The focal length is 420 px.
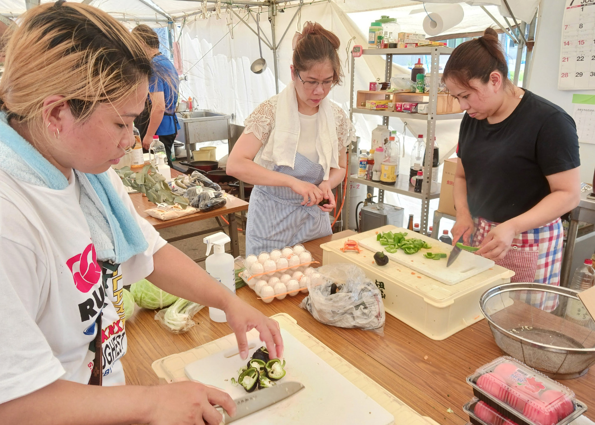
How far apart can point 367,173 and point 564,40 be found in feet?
6.19

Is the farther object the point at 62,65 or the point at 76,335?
the point at 76,335

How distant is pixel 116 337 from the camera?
3.56ft

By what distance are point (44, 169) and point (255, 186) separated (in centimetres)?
177

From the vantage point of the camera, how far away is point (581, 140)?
325 cm

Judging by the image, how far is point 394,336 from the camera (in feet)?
4.76

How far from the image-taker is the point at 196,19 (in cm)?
814

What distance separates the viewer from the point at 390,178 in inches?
155

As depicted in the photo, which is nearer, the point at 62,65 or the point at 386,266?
the point at 62,65

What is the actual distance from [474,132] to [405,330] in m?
1.16

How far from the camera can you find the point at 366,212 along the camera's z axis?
14.0ft

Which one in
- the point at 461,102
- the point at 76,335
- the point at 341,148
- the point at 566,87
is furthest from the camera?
the point at 566,87

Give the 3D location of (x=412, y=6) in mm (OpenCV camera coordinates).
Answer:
(1065, -1904, 3916)

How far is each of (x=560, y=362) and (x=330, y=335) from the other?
2.21 feet

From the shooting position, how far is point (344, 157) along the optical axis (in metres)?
2.60

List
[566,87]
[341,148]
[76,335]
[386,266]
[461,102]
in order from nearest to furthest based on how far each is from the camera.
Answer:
[76,335]
[386,266]
[461,102]
[341,148]
[566,87]

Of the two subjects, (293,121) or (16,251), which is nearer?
(16,251)

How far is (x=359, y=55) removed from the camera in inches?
152

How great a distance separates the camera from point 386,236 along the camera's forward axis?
1841 millimetres

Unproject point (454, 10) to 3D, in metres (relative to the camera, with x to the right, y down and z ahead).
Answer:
(1.27, -1.64, 3.42)

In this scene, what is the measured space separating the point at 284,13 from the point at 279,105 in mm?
4087

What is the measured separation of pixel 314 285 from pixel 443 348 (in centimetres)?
49

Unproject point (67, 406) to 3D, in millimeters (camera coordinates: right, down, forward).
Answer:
(-393, 332, 724)
